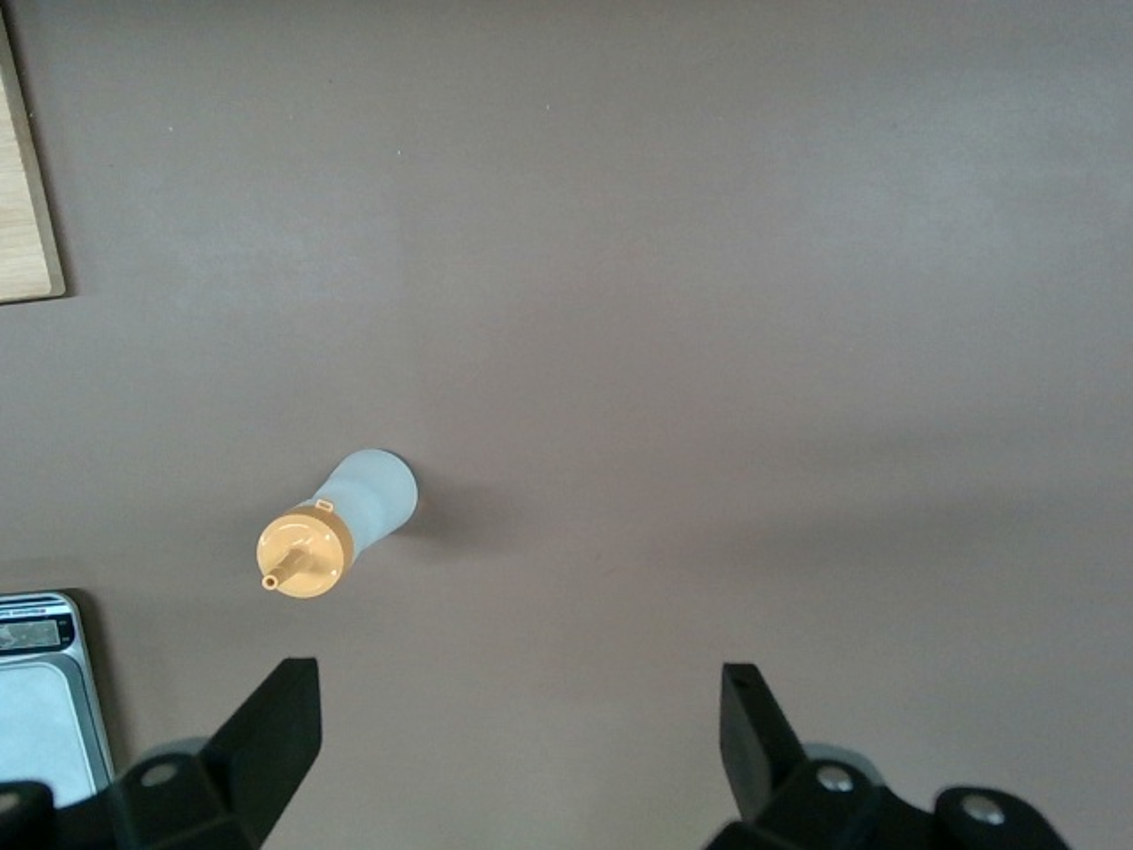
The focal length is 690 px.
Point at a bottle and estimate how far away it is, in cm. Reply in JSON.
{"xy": [305, 553], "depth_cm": 40.5}
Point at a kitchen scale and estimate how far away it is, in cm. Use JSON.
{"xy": [53, 735], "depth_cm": 56.7}
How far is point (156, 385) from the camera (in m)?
0.553
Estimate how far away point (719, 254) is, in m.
0.527
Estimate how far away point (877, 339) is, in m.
0.536
